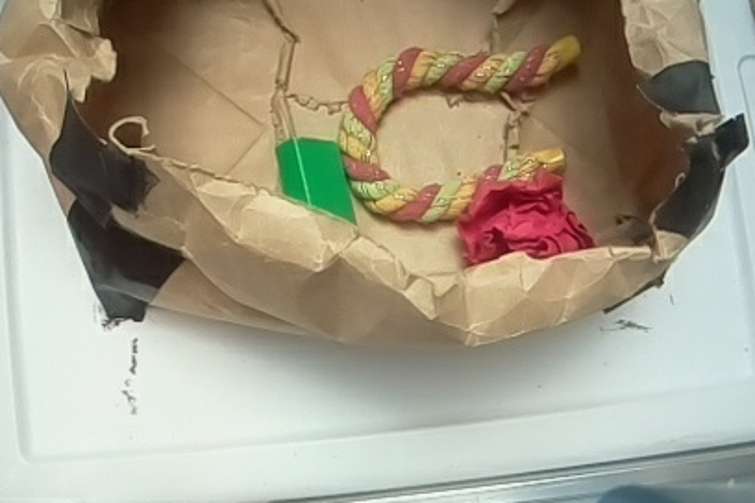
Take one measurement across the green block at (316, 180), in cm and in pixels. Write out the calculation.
Physical size ≈ 3.0 cm
Edges: (281, 187), (345, 176)
Apparent size = √((345 − 281)² + (187 − 176)²) = 65 px
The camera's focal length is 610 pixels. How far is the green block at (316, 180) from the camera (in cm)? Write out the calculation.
Distance = focal length × physical size ÷ apparent size = 610 × 3.0 ÷ 65 = 28.2 cm
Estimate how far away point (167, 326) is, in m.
0.290
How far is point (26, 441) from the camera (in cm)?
28.7
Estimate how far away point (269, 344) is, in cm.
28.9
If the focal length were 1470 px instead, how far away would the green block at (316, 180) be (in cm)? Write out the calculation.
Distance = focal length × physical size ÷ apparent size = 1470 × 3.0 ÷ 65 = 67.8 cm
